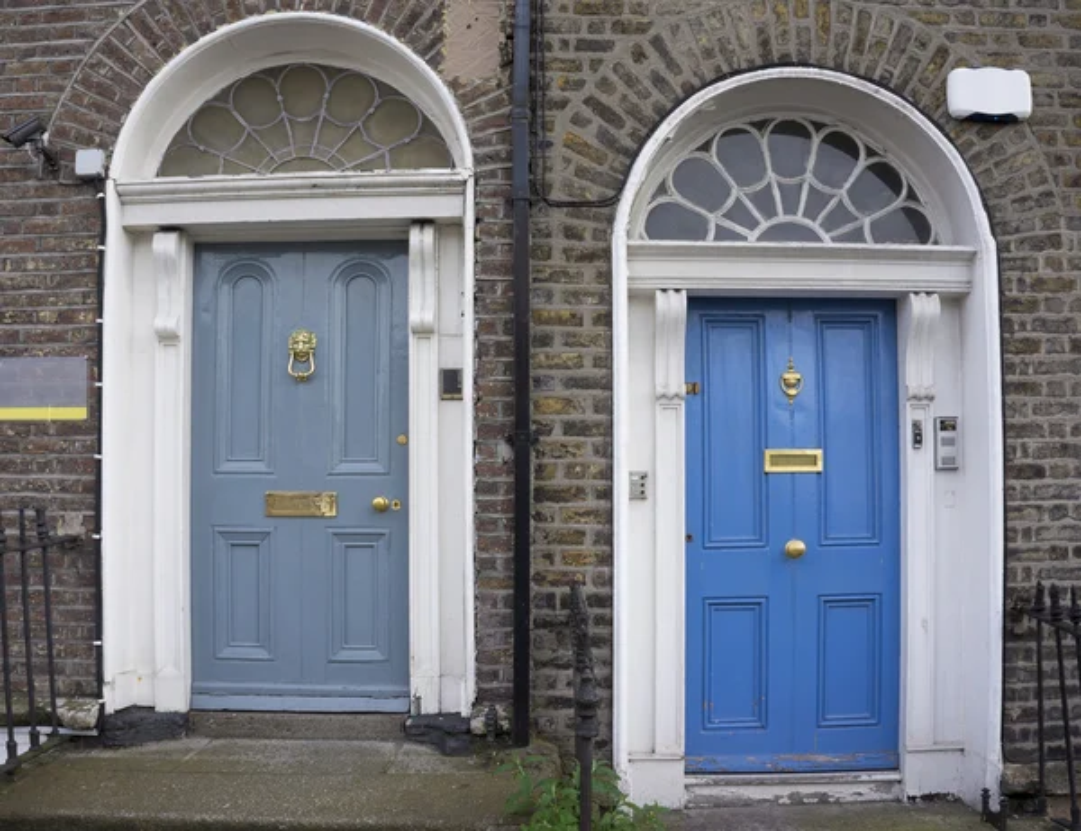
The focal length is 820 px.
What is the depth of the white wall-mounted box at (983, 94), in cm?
368.6
